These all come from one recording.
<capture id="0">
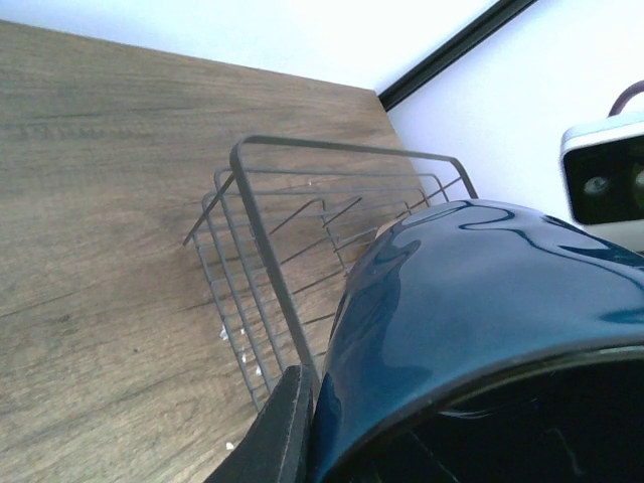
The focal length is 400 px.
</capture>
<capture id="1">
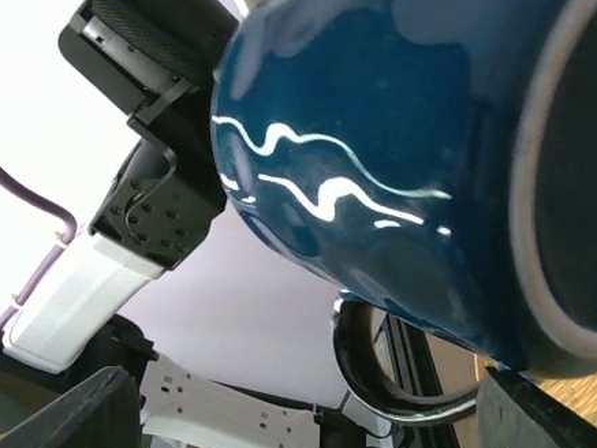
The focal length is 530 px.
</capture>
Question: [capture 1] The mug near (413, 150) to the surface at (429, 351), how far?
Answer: ~65.2 cm

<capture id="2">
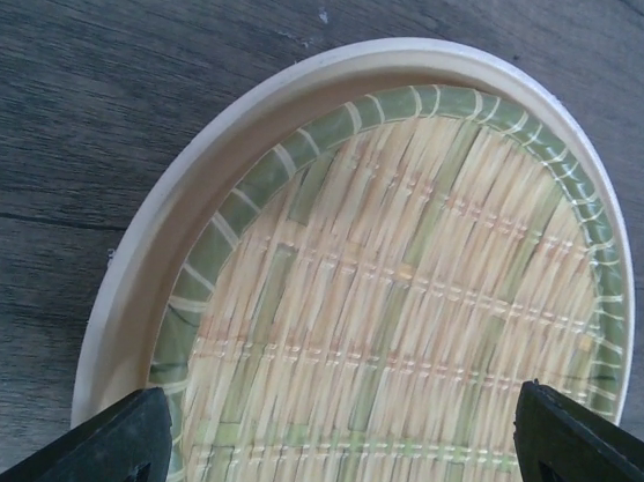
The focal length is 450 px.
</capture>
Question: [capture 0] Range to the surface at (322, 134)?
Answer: ~55.1 cm

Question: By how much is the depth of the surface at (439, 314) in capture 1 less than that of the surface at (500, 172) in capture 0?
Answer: 60.0 cm

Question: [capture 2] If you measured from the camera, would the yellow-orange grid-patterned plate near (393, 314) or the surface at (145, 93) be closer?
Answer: The surface at (145, 93)

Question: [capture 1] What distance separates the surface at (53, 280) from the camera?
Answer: ~36.7 cm

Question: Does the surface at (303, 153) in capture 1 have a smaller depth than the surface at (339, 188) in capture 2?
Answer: Yes

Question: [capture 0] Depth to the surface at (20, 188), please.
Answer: ~26.2 cm

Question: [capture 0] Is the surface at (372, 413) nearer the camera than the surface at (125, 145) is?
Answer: Yes

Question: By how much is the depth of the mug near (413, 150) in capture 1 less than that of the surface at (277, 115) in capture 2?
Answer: 2.9 cm

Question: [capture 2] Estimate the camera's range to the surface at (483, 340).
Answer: ~16.1 cm

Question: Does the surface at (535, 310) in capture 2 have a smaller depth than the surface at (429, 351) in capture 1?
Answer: Yes

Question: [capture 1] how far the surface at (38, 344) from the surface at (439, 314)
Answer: ~39.7 cm

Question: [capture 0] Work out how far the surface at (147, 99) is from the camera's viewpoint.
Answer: ~36.5 cm

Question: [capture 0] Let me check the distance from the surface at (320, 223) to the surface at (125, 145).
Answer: ~22.3 cm

